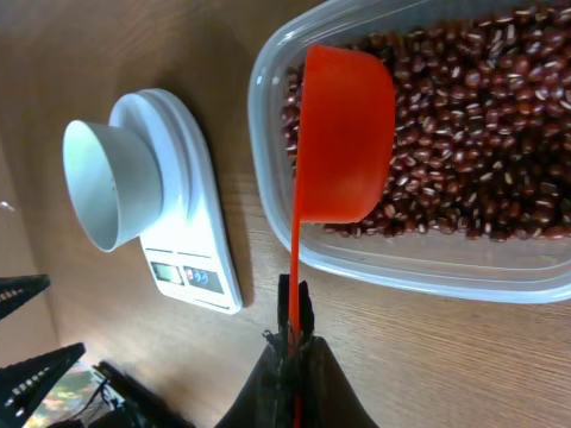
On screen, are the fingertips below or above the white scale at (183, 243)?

below

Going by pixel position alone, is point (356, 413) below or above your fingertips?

below

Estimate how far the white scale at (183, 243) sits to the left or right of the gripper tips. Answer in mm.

121 mm left

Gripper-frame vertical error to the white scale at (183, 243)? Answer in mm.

115 mm down

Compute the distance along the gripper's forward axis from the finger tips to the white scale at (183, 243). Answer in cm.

about 26.4 cm

